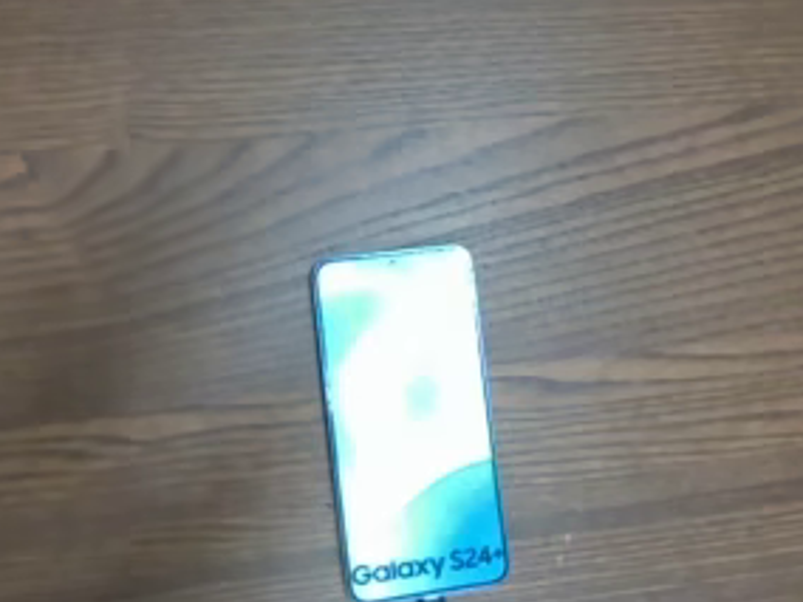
I'm about to grab the phone. How wide is it?
Answer:
about 75 millimeters
Let me know the length of the phone.
Answer:
about 158 millimeters
